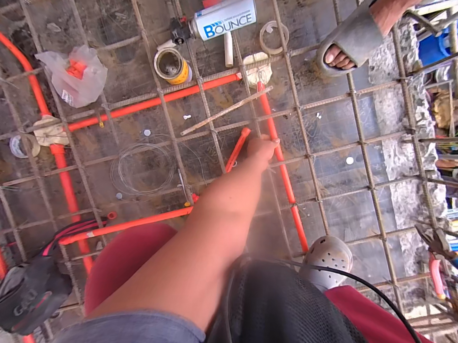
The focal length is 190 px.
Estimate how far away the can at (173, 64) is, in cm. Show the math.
Edge pixels: (153, 66), (190, 66)
Physical size ≈ 11.4 cm
Apparent size = 190 − 153 = 37 px
Depth = focal length × physical size ÷ apparent size = 190 × 11.4 ÷ 37 = 58.5 cm
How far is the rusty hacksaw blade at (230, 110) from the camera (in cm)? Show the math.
Edge pixels: (181, 135), (272, 87)
Physical size ≈ 31.6 cm
Apparent size = √((272 − 181)² + (135 − 87)²) = 103 px
Depth = focal length × physical size ÷ apparent size = 190 × 31.6 ÷ 103 = 58.3 cm
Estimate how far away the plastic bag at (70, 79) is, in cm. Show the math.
Edge pixels: (46, 51), (81, 107)
Physical size ≈ 20.1 cm
Apparent size = √((81 − 46)² + (107 − 51)²) = 66 px
Depth = focal length × physical size ÷ apparent size = 190 × 20.1 ÷ 66 = 57.9 cm
